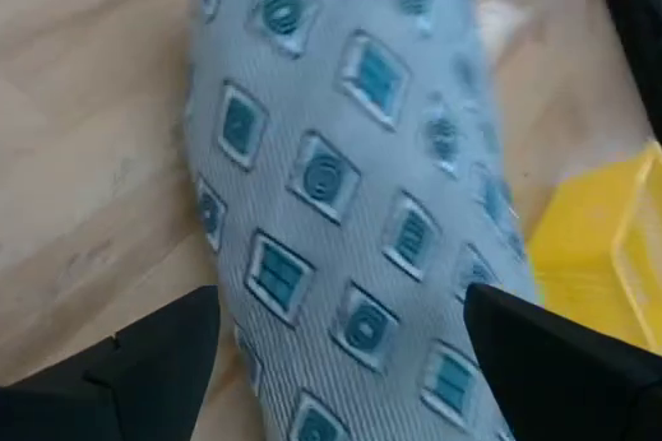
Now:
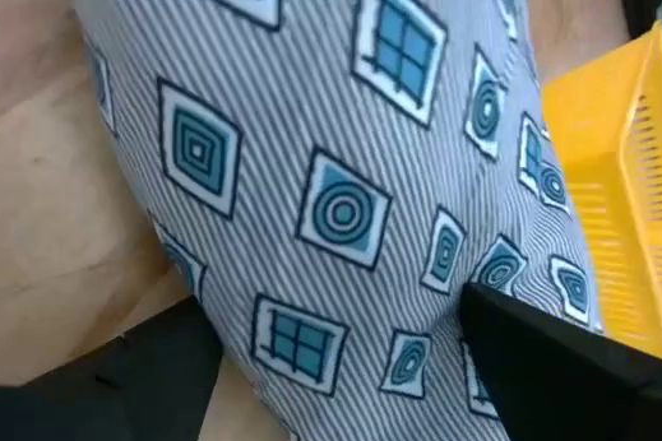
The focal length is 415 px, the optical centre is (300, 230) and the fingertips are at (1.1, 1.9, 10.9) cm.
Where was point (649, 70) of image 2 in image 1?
[650, 182]
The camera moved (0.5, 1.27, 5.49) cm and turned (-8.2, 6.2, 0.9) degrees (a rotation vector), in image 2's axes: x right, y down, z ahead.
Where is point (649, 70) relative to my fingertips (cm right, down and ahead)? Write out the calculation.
Same point in image 1: (650, 182)
Lens distortion: small
With the camera's turn undone = (650, 182) rotated by (8.2, -6.2, -0.9) degrees = (586, 122)
Shift in x = 586 - 649 = -63 px
Pixels from centre = 586 - 300 = 286 px
Depth = (focal length · move right - pixels from centre · move ahead) / shift = (415 · 0.5 - 286 · 5.49) / (-63) = (207.5 - 1570.14) / (-63) = -1362.64 / (-63) = 21.6 cm
Right of the camera ≈ 18.4 cm
Down from the camera ≈ -8.4 cm
Offset = (right, down, depth) - fingertips = (18.4, -8.4, 21.6) - (1.1, 1.9, 10.9) = (17.3, -10.3, 10.7) cm
Between the fingers? no
